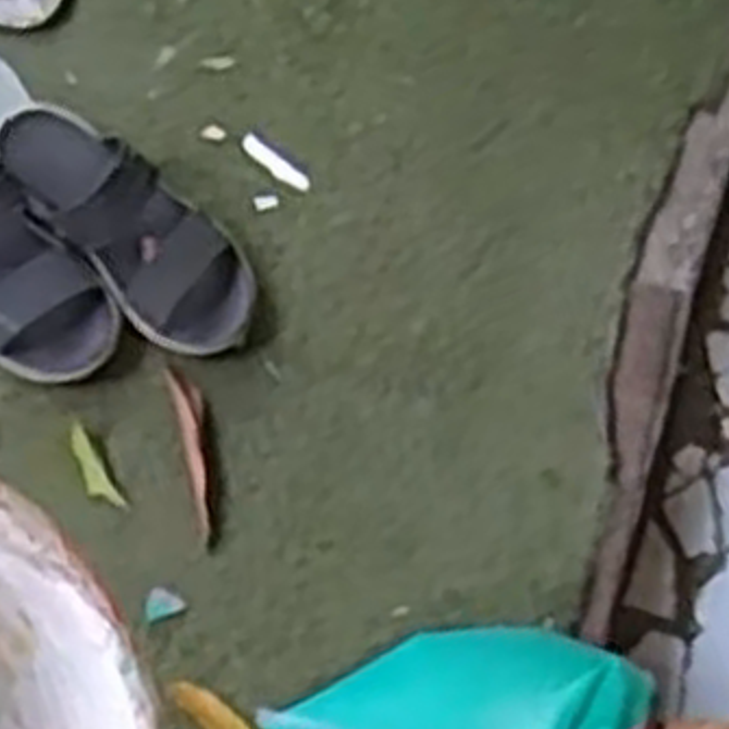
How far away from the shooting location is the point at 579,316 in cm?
134.3

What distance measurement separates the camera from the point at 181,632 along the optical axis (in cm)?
126.0

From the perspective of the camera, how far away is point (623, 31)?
1.42m

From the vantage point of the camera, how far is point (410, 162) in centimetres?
136.9

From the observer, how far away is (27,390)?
1.29m

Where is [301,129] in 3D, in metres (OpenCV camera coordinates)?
(-0.052, -0.194, 1.375)

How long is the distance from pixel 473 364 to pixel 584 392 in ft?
0.30

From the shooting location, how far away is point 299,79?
1381 mm

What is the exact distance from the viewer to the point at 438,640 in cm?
123.7

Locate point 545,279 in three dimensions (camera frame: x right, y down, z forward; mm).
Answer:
(146, -69, 1347)

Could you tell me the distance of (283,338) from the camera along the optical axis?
1.33 meters

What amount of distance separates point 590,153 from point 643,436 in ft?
0.79

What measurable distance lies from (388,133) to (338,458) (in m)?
0.28

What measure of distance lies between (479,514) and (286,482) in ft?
0.50

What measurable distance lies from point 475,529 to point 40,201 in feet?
1.37

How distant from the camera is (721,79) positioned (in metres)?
1.43

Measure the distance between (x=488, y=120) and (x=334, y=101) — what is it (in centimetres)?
12.9

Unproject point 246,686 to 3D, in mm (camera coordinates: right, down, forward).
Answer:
(-86, 237, 1254)
